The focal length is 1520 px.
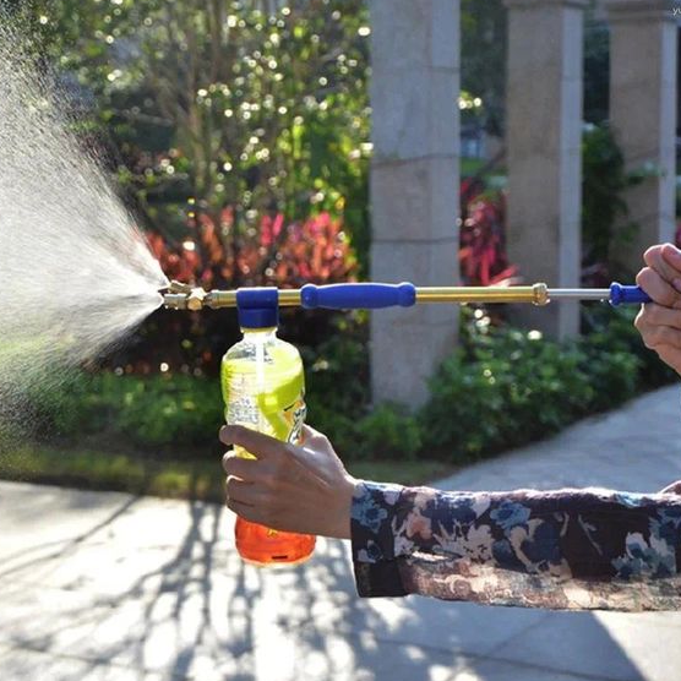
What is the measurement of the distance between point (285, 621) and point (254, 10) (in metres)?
5.18

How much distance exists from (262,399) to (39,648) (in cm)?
314

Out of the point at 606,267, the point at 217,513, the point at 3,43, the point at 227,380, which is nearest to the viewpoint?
the point at 227,380

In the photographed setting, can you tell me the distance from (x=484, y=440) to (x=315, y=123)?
9.15ft

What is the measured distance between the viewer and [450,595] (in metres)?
2.19

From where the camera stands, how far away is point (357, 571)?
2.18 meters

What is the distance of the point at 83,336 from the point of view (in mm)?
3902

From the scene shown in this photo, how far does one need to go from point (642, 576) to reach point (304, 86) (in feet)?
26.3

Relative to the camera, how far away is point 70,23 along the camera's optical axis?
949 cm

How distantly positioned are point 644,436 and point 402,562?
22.9 ft

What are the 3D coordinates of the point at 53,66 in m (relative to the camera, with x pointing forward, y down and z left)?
(8.63, -1.55, 1.63)

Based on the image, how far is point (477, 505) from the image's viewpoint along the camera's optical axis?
7.09 ft

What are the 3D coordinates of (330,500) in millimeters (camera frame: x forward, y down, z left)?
(2171, 229, 15)

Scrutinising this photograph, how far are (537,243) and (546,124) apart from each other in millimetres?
808

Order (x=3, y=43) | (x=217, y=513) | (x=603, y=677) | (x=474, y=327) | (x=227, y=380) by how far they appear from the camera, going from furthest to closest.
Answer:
1. (x=474, y=327)
2. (x=217, y=513)
3. (x=3, y=43)
4. (x=603, y=677)
5. (x=227, y=380)

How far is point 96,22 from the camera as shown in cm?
966

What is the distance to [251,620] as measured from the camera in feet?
18.4

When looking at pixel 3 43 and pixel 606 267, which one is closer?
pixel 3 43

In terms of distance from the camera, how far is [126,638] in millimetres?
5433

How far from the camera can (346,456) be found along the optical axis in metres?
8.25

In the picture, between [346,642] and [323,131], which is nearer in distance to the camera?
[346,642]

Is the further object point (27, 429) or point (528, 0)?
point (528, 0)

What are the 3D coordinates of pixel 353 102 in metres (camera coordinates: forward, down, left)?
(10.27, -1.61, -0.09)
